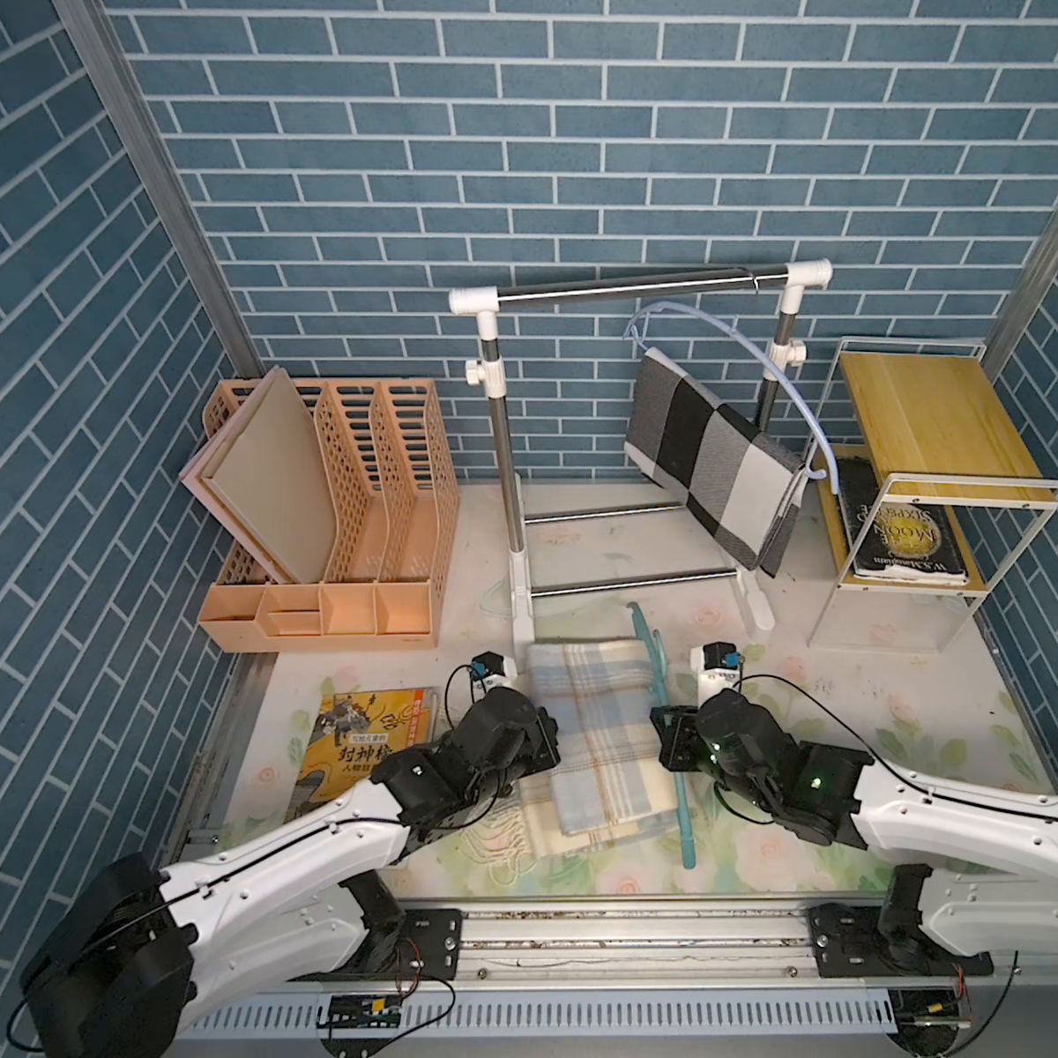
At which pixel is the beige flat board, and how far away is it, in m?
(273, 489), 1.036 m
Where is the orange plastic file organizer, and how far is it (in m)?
(391, 516), 1.042 m
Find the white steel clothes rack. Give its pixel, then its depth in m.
(520, 587), 1.032 m
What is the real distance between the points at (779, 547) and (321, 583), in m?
0.682
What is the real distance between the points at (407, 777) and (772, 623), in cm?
60.4
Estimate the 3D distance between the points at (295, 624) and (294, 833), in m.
0.529
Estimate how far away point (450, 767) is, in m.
0.631
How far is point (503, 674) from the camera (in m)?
0.773
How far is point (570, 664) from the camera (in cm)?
90.6
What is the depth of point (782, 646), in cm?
101.9
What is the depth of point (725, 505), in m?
0.957
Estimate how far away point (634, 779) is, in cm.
80.2
